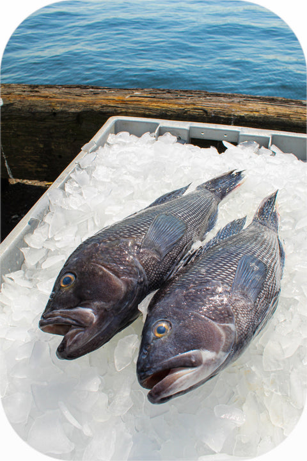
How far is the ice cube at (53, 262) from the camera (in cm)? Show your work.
Opposite edges: (41, 264), (65, 258)
Real size ≈ 3.8 cm
Size in pixels = √((65 − 41)² + (264 − 258)²) = 25 px
Focal length ≈ 410 px
Distance from the camera = focal length × real size ÷ size in pixels = 410 × 3.8 ÷ 25 = 62.3 cm
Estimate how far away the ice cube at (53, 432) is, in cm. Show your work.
Opposite edges: (28, 442), (72, 443)
Real size ≈ 5.2 cm
Size in pixels = √((72 − 28)² + (443 − 442)²) = 44 px
Distance from the camera = focal length × real size ÷ size in pixels = 410 × 5.2 ÷ 44 = 48.5 cm
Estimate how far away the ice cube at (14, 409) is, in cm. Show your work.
Opposite edges: (16, 391), (16, 423)
Real size ≈ 3.9 cm
Size in pixels = 423 − 391 = 32 px
Distance from the camera = focal length × real size ÷ size in pixels = 410 × 3.9 ÷ 32 = 50.0 cm
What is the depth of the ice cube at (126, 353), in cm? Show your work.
Opposite edges: (128, 335), (121, 370)
Real size ≈ 4.5 cm
Size in pixels = √((128 − 121)² + (370 − 335)²) = 36 px
Distance from the camera = focal length × real size ÷ size in pixels = 410 × 4.5 ÷ 36 = 51.2 cm
